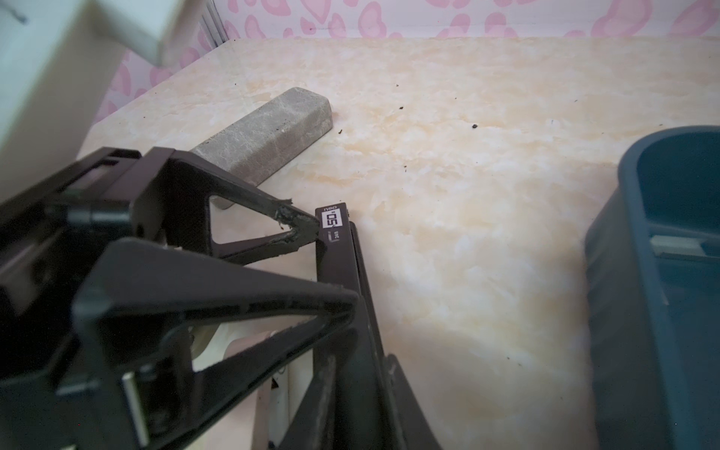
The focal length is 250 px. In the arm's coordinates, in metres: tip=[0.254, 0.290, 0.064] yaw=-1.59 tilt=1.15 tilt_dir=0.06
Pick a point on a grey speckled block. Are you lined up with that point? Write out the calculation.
Grey speckled block: pixel (269, 143)
Spot straight below the gripper: (355, 369)
Offset right in the picture ≈ -0.092 m
Offset up in the picture ≈ 0.195 m
Picture right, in the arm's axes = (cos(yaw), sin(yaw)) = (cos(-1.59), sin(-1.59)) = (-0.019, -1.000)
Picture up, in the arm's axes = (-sin(yaw), cos(yaw)) = (1.000, -0.019)
Move = offset right × picture right + offset up × picture up = -0.092 × (-0.019, -1.000) + 0.195 × (1.000, -0.019) = (0.197, 0.088) m
Target = tip + move = (0.254, 0.290) + (0.197, 0.088) = (0.451, 0.378) m
Length of the move = √(0.197² + 0.088²) = 0.216 m
Lined up (within 0.02 m)? 0.216 ≥ 0.02, so no
